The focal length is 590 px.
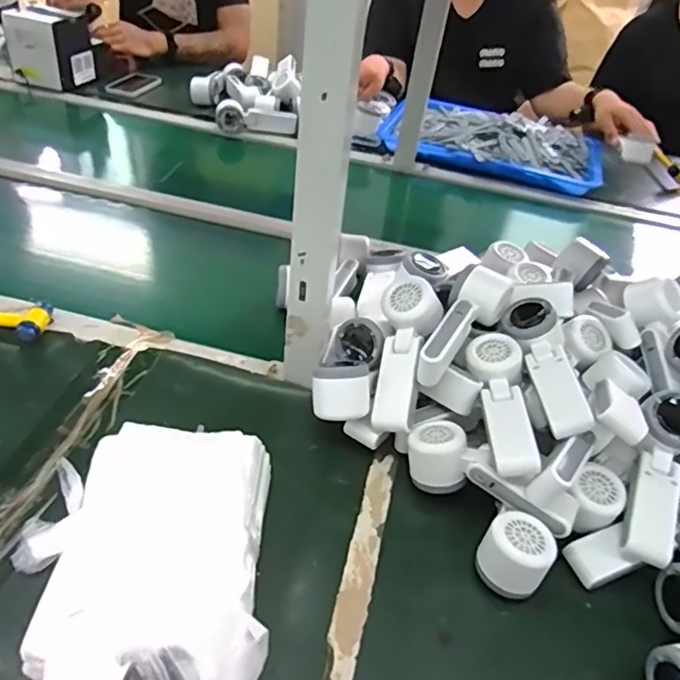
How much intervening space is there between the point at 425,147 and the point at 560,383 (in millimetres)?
779

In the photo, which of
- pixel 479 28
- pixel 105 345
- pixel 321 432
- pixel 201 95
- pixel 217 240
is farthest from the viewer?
pixel 217 240

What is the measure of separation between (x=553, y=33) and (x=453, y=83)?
0.28 meters

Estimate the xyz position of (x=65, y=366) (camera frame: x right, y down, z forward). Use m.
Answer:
(-0.320, 0.030, 0.685)

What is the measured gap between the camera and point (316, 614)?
49.9cm

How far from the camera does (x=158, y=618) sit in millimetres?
440

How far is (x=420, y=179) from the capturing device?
123.5cm

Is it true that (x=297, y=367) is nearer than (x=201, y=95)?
Yes

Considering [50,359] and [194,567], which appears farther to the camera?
[50,359]

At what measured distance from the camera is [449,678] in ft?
1.56

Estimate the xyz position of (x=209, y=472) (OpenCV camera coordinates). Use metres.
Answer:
(-0.119, 0.122, 0.539)

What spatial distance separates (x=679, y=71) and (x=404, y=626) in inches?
66.64

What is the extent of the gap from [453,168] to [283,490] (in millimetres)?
843

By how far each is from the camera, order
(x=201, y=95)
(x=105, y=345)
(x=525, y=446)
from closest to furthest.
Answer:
(x=525, y=446)
(x=105, y=345)
(x=201, y=95)

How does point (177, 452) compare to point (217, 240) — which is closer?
point (177, 452)

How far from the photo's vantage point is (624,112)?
1.27 m

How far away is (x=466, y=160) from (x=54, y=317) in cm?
83.9

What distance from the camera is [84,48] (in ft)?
4.39

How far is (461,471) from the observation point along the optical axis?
564mm

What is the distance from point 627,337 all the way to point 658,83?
4.359ft

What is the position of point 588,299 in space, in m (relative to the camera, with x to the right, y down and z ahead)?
(0.314, -0.051, 0.746)

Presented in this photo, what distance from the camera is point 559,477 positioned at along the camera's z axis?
50.4 cm

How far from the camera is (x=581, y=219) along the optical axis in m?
1.22
